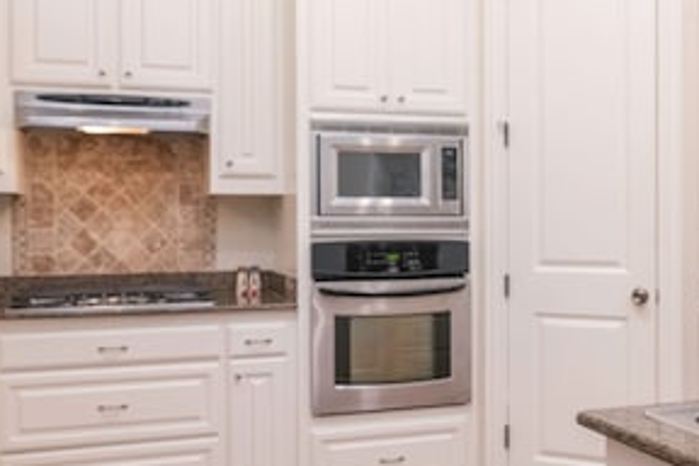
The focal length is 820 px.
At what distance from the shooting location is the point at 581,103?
3.24 metres

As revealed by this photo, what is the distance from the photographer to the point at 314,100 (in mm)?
3344

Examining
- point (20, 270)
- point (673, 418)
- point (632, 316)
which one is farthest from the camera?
point (20, 270)

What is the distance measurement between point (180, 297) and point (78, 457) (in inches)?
34.2

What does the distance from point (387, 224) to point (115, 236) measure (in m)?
1.29

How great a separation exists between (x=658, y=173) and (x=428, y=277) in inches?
40.1

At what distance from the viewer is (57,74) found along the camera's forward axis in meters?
3.39

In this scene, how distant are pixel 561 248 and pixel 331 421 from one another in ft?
3.86

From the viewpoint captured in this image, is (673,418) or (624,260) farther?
(624,260)

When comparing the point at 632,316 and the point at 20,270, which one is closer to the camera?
the point at 632,316

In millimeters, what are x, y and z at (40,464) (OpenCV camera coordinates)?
(-1124, 849, 3098)

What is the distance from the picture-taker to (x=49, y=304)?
11.5ft

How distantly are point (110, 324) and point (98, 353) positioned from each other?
0.38ft

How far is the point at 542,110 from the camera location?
10.9ft

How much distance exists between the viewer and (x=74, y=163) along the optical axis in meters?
3.78

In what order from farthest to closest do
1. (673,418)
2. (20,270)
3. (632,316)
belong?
(20,270) > (632,316) > (673,418)

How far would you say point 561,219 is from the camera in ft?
10.8

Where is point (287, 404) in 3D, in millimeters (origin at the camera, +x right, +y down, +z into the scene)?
(-241, 688, 3320)

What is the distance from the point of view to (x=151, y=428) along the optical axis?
3.18m

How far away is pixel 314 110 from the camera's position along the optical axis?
334cm

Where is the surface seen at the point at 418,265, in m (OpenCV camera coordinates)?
(0.30, 0.14, 3.40)

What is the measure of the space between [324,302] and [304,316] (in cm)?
10
